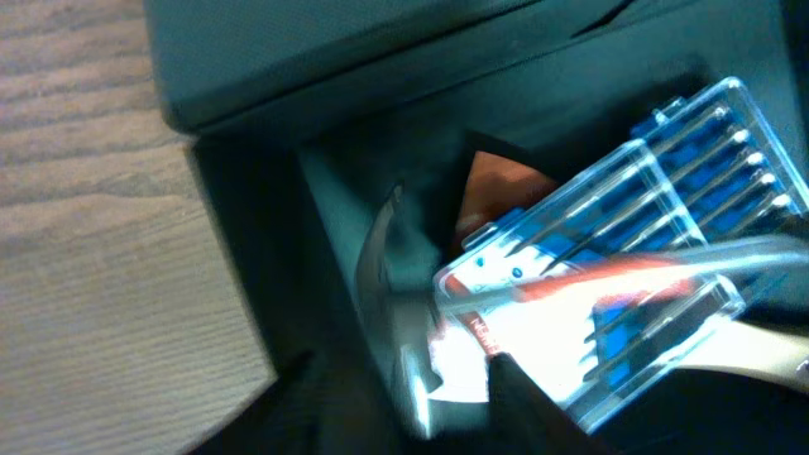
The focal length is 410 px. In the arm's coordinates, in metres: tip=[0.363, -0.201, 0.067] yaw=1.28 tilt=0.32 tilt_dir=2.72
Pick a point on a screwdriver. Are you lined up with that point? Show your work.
Screwdriver: at (717, 113)
Where the gripper would land: (397, 290)
Error right in the image ≈ 0.113 m
Error up in the image ≈ 0.068 m
Image right, in the arm's axes = (cos(yaw), sin(yaw)) = (cos(1.28), sin(1.28)) = (0.287, 0.958)
Image up, in the arm's axes = (-sin(yaw), cos(yaw)) = (-0.958, 0.287)
Move = error right × image right + error up × image up = 0.113 × (0.287, 0.958) + 0.068 × (-0.958, 0.287) = (-0.033, 0.128) m
Goal = tip + move = (0.363, -0.201) + (-0.033, 0.128) = (0.330, -0.073) m
Distance to move = √((-0.033)² + 0.128²) = 0.132 m
Lined up (within 0.02 m)? 0.132 ≥ 0.02, so no
